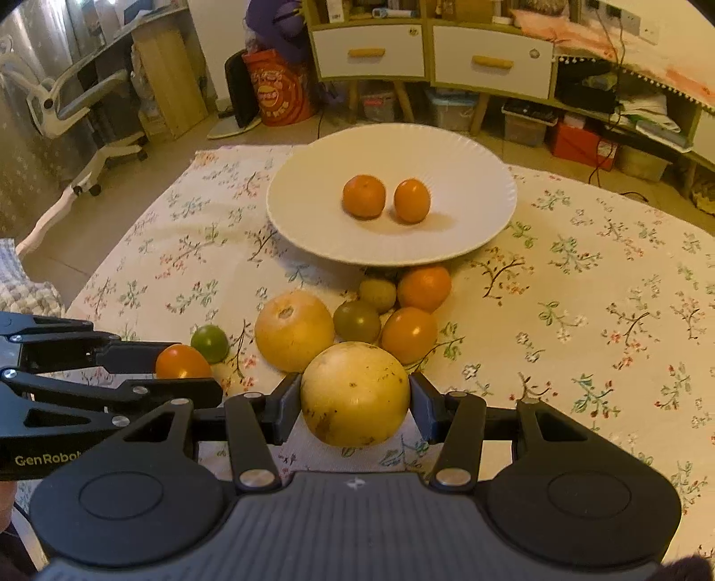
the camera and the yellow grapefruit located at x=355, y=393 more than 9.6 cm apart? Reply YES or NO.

YES

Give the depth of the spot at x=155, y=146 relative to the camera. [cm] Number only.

144.6

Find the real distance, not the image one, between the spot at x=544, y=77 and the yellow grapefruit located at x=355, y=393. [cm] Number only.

106.2

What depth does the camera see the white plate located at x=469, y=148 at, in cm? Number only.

28.8

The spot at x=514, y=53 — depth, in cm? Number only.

67.3

